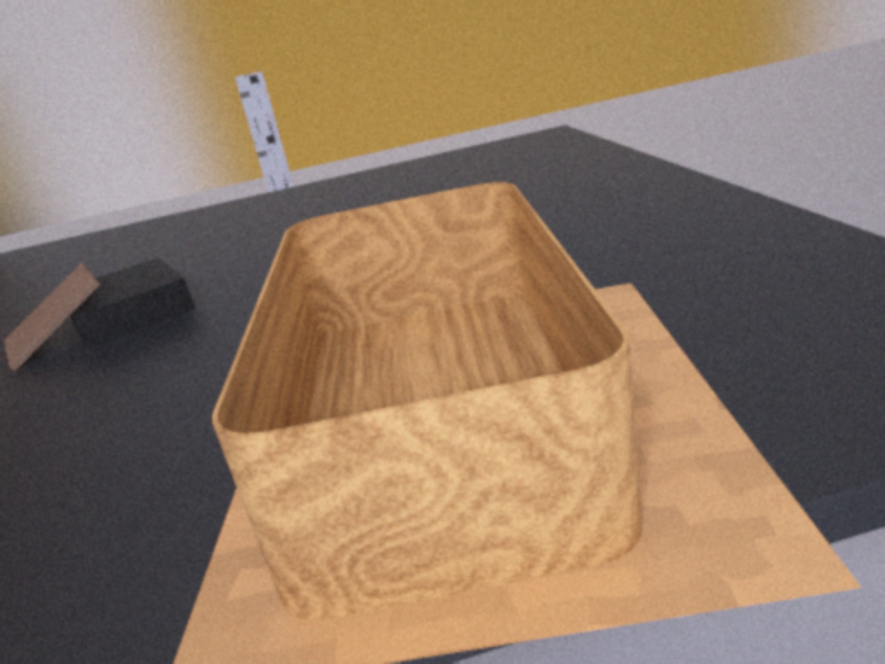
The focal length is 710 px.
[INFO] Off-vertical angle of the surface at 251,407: 0°
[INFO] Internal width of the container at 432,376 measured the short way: 0.167 m
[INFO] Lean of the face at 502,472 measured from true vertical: 0°
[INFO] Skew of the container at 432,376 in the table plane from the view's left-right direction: 85°
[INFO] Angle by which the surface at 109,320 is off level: 90°
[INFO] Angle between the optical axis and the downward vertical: 65°
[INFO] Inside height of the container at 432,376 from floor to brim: 0.095 m
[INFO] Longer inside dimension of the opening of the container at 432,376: 0.298 m
